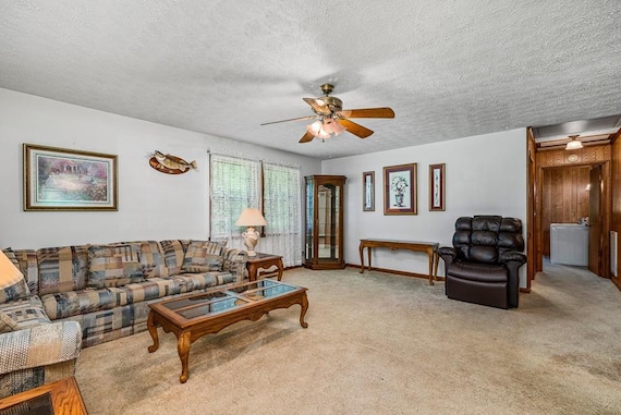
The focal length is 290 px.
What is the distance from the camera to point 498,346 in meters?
2.64

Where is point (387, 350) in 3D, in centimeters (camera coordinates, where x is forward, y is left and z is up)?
(255, -66, -124)

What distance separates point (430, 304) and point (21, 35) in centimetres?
468

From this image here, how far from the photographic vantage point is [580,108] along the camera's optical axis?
11.5 ft

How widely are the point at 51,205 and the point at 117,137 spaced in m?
1.06

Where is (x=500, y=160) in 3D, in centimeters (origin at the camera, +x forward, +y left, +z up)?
(461, -290, 71)

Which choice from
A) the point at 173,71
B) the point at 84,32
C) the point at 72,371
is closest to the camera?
the point at 72,371

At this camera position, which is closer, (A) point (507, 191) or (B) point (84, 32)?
(B) point (84, 32)

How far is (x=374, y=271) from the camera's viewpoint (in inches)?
232

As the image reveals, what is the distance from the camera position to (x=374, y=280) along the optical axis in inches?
202

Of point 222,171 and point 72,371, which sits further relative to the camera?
point 222,171

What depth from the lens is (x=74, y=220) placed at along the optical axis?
321 cm

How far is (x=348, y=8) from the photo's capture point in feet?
5.80

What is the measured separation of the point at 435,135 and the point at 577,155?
317 cm

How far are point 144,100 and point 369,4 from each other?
101 inches

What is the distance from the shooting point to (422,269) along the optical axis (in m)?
5.36

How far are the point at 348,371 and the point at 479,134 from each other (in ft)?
13.9

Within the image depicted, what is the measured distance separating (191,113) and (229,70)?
1324 millimetres

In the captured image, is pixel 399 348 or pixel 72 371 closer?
pixel 72 371

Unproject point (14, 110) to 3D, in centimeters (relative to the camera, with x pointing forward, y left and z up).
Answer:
(285, 301, 98)

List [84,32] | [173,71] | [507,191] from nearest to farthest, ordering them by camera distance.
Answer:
[84,32] → [173,71] → [507,191]

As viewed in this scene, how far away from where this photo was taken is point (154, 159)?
3.89 m

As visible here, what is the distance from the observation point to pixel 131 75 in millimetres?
2551
